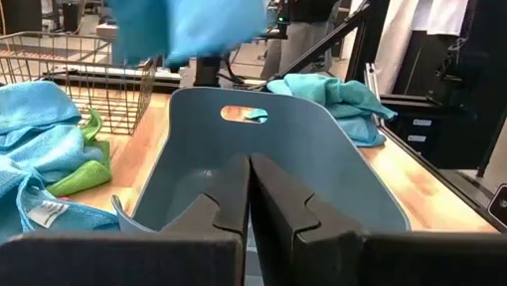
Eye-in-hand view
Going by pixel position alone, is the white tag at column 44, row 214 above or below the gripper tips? Below
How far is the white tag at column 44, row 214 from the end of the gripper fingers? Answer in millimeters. 241 millimeters
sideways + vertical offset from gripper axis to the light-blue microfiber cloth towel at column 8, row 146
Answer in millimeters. Left 281 millimeters; down 122 millimeters
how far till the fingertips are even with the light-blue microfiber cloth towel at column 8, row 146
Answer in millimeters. 267 millimeters
